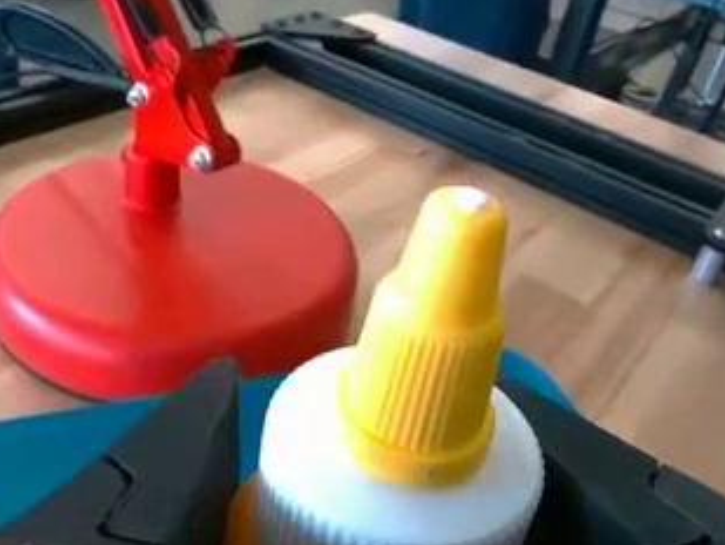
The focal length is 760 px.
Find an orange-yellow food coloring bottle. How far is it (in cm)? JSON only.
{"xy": [383, 527], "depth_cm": 6.7}
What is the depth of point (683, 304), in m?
0.362
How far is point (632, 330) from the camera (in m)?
0.341
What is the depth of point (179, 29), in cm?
27.0
